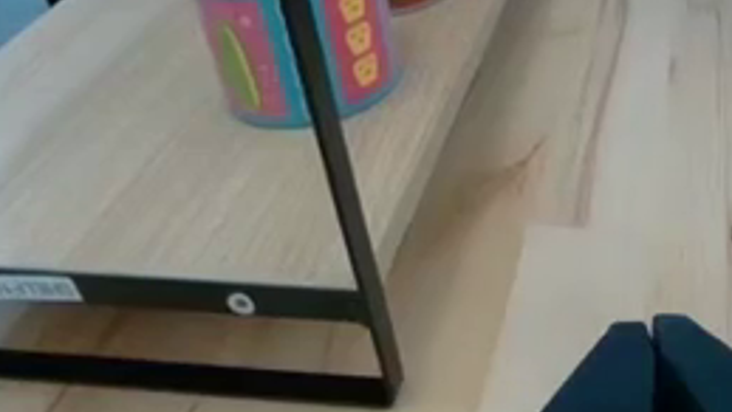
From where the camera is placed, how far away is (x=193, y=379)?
29.5 cm

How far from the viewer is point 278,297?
0.257m

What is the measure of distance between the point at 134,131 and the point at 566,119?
16.3 cm

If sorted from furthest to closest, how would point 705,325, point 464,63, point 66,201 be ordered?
point 464,63 > point 66,201 > point 705,325

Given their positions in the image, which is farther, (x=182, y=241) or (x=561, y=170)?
(x=561, y=170)

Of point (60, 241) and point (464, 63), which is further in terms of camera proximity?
point (464, 63)

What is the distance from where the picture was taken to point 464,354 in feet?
0.917

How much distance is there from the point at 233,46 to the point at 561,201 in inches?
4.88

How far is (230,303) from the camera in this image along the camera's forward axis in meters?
0.262

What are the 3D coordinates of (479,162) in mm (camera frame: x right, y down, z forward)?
(45, -17, 357)

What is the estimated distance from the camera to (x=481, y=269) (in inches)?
12.14

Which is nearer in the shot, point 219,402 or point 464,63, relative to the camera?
point 219,402

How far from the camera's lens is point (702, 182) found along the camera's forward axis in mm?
321

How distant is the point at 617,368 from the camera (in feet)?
0.285

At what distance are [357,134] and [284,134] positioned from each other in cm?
2.6

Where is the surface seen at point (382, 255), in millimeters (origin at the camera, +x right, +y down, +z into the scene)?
(6, 14, 260)

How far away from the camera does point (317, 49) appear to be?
206mm

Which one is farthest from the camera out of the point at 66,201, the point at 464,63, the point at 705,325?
the point at 464,63

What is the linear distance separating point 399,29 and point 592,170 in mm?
92

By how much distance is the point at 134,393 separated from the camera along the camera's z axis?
0.970 ft

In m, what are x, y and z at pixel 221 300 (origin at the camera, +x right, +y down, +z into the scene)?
(-0.038, 0.026, 0.263)

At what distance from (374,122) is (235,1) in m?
0.057

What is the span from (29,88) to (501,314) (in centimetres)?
20.0
